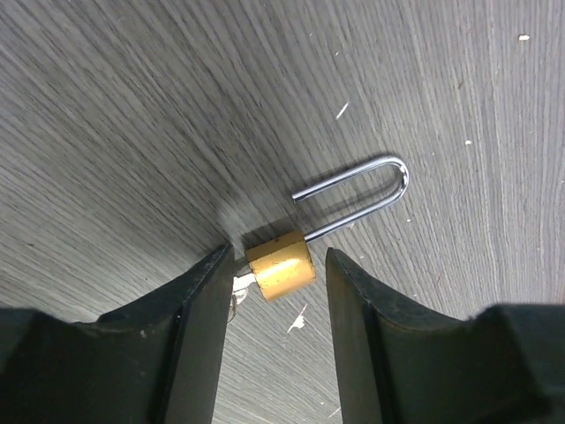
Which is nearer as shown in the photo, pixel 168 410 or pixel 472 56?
pixel 168 410

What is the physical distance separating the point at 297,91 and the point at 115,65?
0.189 feet

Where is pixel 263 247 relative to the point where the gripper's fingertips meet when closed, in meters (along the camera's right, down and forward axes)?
(-0.006, -0.002, -0.001)

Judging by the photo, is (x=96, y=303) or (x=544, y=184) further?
(x=544, y=184)

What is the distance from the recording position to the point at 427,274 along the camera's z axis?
210mm

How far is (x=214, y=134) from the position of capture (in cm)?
11.9

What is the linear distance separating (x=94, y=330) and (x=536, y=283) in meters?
0.312

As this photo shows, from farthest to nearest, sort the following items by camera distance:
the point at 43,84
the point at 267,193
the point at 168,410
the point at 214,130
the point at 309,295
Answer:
the point at 309,295 > the point at 267,193 > the point at 214,130 > the point at 43,84 > the point at 168,410

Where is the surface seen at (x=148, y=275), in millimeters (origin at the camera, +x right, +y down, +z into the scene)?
(-56, 26, 145)

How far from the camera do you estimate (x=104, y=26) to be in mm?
93

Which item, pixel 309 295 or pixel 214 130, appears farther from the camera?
pixel 309 295

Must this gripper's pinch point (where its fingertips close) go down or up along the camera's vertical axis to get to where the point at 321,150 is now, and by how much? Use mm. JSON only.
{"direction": "up", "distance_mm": 42}

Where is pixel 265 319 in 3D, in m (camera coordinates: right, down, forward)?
(-0.009, 0.057, 0.186)

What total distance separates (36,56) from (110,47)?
19 mm

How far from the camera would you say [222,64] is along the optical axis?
0.352 feet

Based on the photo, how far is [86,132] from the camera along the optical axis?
0.106 meters

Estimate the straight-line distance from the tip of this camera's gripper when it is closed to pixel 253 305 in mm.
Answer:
42

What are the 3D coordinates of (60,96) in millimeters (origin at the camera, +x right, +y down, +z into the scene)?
(-64, -34, 99)

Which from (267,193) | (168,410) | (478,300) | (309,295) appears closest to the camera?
(168,410)

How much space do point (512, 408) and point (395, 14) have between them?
0.390 feet

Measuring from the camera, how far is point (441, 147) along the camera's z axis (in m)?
0.155

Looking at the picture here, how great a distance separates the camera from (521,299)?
272mm

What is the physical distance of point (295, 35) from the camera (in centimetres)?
10.9

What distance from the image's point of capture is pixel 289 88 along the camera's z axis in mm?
118

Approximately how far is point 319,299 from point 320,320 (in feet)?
0.064

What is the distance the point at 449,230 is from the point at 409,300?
12.1 cm

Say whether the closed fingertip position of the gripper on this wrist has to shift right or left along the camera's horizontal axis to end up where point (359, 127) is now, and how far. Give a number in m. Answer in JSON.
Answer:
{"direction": "right", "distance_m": 0.032}
